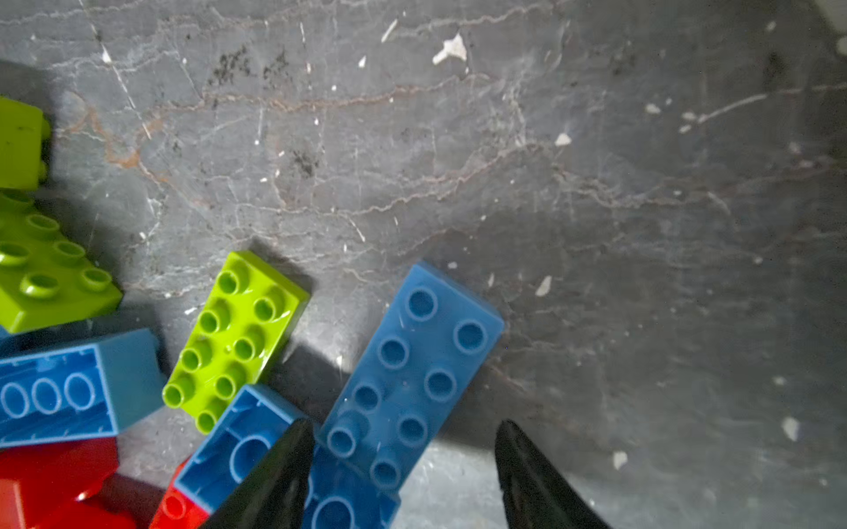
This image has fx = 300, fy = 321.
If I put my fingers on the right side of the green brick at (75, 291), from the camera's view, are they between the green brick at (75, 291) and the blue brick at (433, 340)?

yes

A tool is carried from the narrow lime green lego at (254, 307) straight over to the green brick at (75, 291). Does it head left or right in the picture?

left

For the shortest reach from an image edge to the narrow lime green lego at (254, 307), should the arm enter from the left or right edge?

left

